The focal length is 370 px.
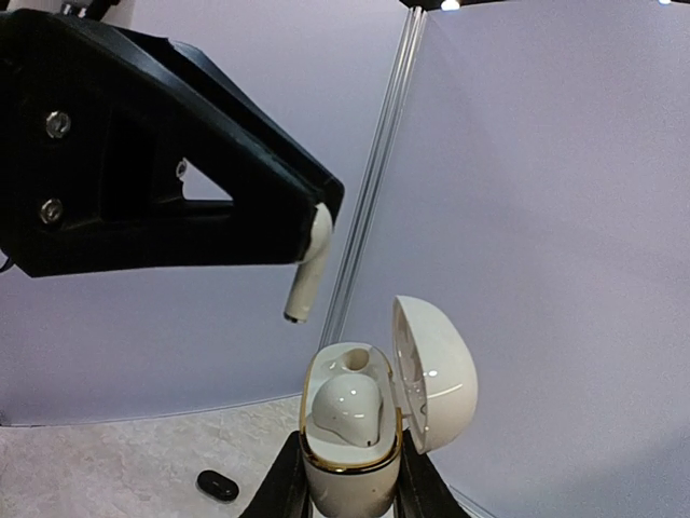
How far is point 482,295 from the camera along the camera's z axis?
605 millimetres

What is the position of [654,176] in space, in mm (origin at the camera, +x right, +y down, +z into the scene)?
(451, -118, 397)

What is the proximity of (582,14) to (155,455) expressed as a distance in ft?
3.416

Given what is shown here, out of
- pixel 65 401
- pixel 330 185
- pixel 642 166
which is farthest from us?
pixel 65 401

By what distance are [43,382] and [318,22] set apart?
0.817 metres

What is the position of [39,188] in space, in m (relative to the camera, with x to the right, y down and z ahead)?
(-0.071, -0.016, 0.063)

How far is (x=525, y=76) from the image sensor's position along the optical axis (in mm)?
552

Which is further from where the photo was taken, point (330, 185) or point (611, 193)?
point (611, 193)

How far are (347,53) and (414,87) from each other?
0.559ft

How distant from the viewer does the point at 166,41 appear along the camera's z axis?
89 millimetres

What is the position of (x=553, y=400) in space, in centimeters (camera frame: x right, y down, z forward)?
(32.9, 22.7, 49.0)

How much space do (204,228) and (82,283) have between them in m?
0.564

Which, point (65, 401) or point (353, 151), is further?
point (353, 151)

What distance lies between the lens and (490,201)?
605mm

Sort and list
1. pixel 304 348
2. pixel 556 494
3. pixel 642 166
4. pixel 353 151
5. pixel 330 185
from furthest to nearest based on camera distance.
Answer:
pixel 304 348, pixel 353 151, pixel 556 494, pixel 642 166, pixel 330 185

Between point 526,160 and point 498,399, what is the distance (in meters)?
0.409

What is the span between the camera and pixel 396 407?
76 millimetres

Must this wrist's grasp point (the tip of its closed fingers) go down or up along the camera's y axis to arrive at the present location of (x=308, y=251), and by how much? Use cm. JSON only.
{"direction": "up", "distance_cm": 5.4}

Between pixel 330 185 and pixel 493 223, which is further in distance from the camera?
pixel 493 223

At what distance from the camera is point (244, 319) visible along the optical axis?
707 mm

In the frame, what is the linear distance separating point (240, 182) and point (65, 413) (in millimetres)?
707

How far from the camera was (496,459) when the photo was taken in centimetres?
54.5

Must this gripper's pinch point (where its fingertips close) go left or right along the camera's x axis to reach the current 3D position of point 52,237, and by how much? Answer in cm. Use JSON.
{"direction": "left", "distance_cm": 7.0}

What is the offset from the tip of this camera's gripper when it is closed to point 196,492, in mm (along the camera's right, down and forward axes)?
(-225, 298, 348)

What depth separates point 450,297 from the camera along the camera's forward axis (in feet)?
2.136

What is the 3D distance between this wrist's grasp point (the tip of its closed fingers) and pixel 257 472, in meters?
0.546

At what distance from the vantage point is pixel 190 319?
2.058ft
